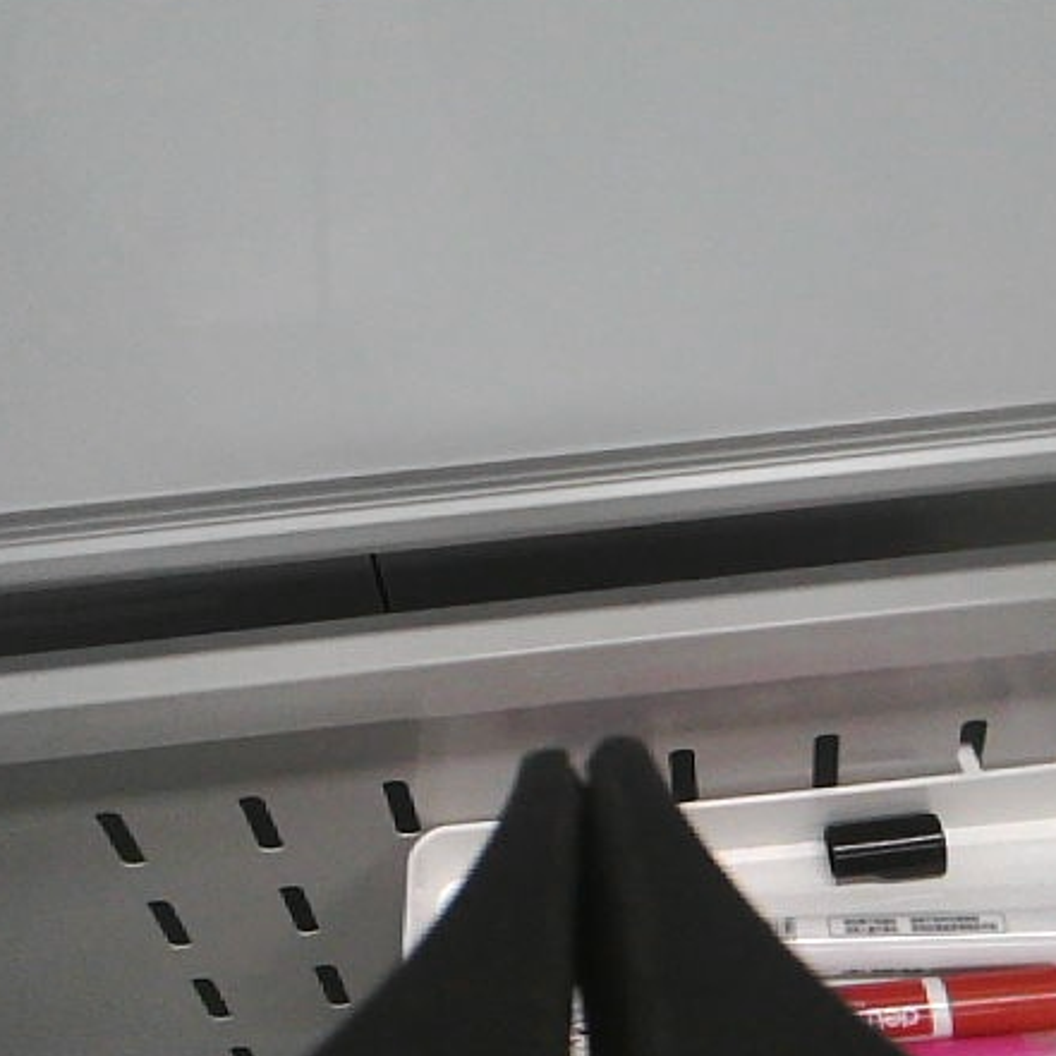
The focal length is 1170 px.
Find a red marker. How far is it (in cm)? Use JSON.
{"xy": [942, 1002], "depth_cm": 28.8}
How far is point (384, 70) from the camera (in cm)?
21.9
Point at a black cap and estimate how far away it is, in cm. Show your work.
Location: (882, 851)
Opposite edges: (827, 852), (944, 845)
Apparent span = sqrt((944 - 827)**2 + (852 - 845)**2) = 117 px
Actual span ~ 3.2 cm
Depth = focal length * actual span / apparent span = 1170 * 3.2 / 117 = 32.0 cm
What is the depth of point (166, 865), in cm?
35.5
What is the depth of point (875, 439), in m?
0.276
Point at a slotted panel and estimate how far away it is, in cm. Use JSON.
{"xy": [58, 899], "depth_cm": 35.7}
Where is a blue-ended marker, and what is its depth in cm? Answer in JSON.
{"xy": [942, 935], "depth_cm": 30.3}
